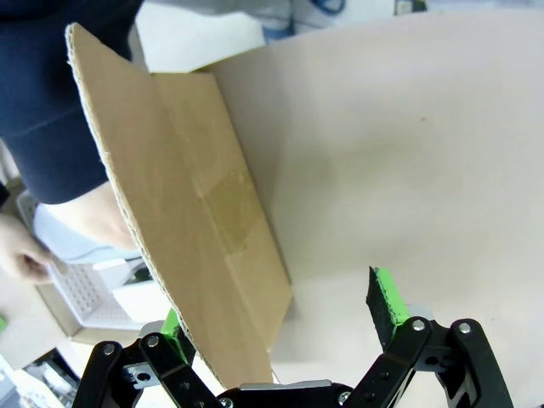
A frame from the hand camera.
Q1. Checking: how far is point (518,226) from my camera right now? [m]
A1. 0.248 meters

Q2. how far away is point (280,267) from the camera in this shot
[m]
A2. 0.327 meters

Q3. distance from camera to point (94,271)? [m]
A3. 0.435 meters

Q4. How far from the camera would you say point (192,155) is? [m]
A4. 0.217 meters

